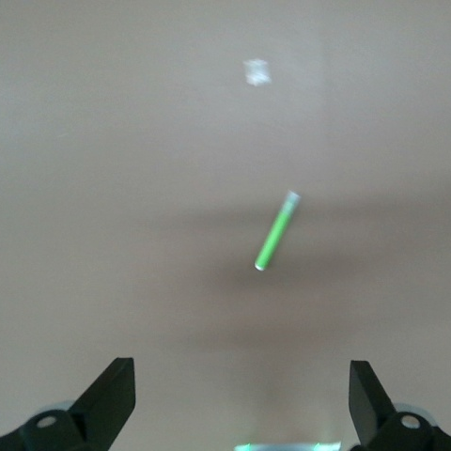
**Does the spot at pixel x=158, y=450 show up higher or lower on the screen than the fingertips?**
lower

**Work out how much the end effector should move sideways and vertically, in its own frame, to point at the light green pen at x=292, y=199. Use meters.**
0.048 to the right, then 0.073 up

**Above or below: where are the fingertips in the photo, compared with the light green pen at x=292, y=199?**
below

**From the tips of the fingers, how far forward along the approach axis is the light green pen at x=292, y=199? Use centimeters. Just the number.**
39.1

